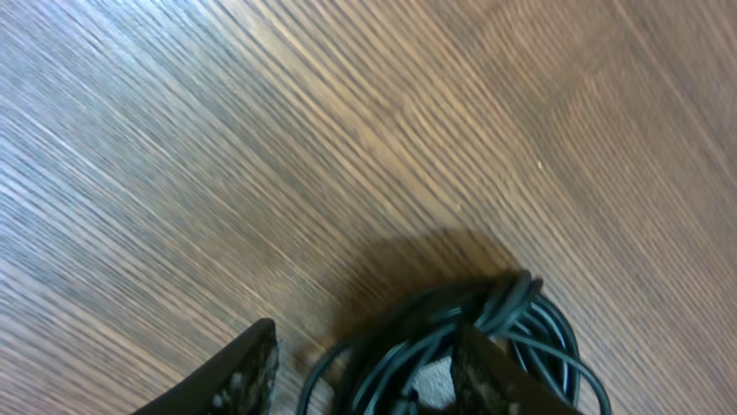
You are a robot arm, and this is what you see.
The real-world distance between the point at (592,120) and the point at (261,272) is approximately twelve centimetres.
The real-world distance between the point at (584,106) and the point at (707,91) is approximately five centimetres.
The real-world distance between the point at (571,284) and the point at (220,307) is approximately twelve centimetres.
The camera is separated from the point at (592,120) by thirteen centimetres.
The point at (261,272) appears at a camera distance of eleven centimetres.
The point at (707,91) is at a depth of fourteen centimetres.
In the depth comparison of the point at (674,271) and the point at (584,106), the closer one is the point at (584,106).
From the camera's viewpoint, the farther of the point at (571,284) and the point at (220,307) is the point at (571,284).
